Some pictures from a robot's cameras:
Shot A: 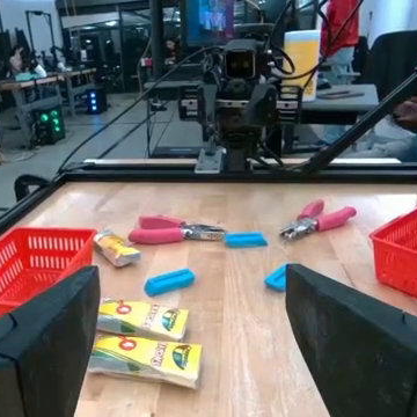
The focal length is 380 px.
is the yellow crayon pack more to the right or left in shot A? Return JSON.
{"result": "left"}
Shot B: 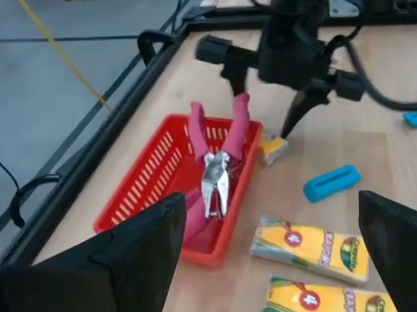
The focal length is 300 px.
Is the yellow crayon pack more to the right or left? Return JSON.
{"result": "right"}
